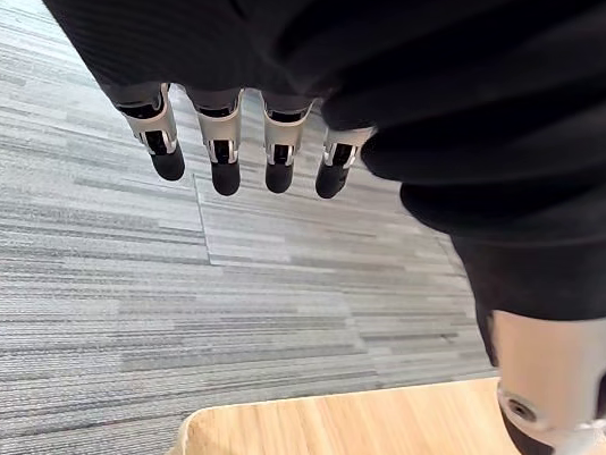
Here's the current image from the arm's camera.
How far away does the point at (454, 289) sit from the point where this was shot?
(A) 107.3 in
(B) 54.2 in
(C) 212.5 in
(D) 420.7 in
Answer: B
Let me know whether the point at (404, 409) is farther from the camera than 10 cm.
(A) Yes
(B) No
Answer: A
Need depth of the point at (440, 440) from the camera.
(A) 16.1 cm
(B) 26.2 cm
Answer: B
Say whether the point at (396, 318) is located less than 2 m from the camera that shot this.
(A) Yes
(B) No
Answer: A
